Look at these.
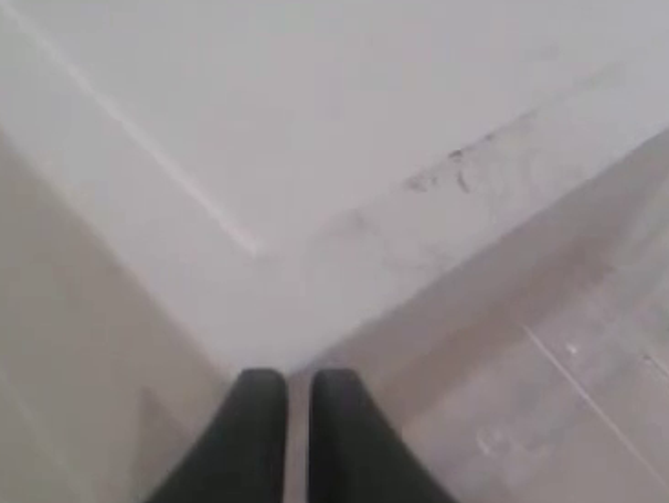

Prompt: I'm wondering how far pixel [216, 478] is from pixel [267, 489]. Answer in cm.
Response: 0.5cm.

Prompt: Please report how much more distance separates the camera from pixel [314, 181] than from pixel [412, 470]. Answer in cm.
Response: 6.1cm.

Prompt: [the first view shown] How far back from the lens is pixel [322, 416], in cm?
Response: 10.0cm.

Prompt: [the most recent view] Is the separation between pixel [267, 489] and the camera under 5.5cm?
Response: No.

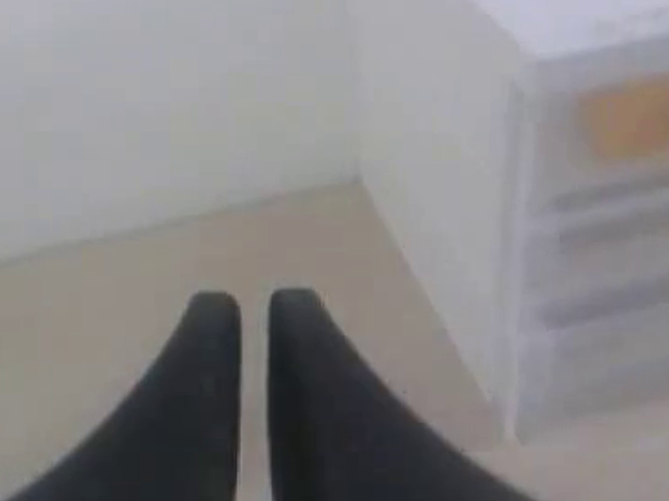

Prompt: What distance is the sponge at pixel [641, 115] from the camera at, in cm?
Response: 42.7cm.

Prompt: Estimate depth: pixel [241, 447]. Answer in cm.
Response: 9.6cm.

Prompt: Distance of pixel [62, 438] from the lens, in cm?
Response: 53.9cm.

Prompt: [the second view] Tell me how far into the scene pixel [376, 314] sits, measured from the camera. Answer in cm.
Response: 60.3cm.

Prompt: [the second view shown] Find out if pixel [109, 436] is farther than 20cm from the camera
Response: No.

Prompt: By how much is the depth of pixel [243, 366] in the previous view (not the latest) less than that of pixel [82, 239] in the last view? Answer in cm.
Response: 54.7cm.

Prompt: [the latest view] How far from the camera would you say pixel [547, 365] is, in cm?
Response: 50.5cm.

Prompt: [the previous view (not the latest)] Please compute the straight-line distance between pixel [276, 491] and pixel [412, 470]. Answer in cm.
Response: 1.4cm.

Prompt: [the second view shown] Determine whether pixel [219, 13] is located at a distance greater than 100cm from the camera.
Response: No.

